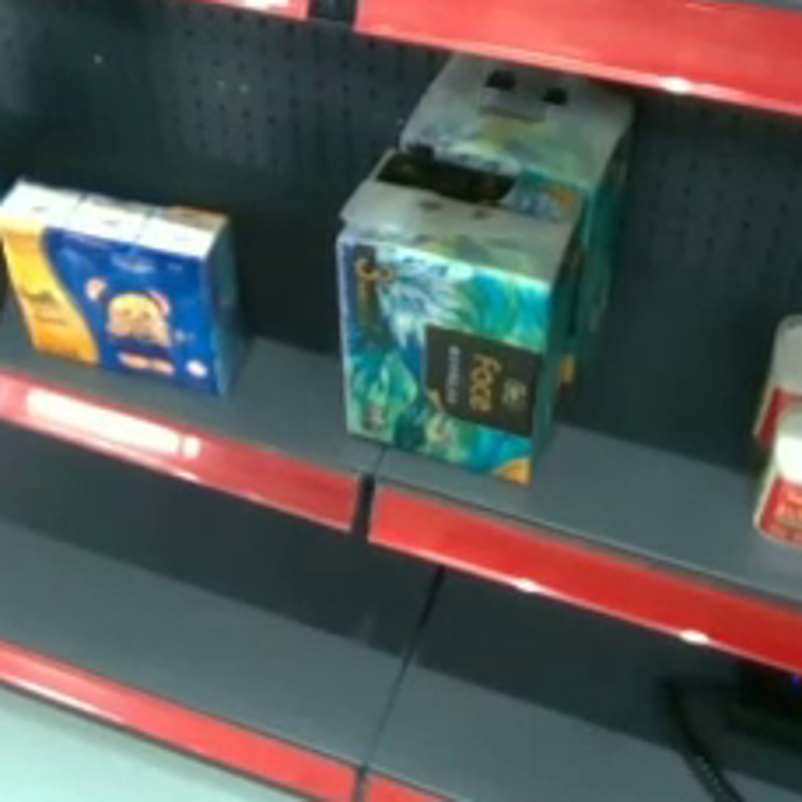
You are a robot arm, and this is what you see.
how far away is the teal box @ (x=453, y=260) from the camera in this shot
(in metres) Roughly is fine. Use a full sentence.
Measured from the camera, the teal box @ (x=453, y=260) is 0.66 m away.

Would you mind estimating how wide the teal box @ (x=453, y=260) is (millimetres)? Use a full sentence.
The teal box @ (x=453, y=260) measures 133 mm across.

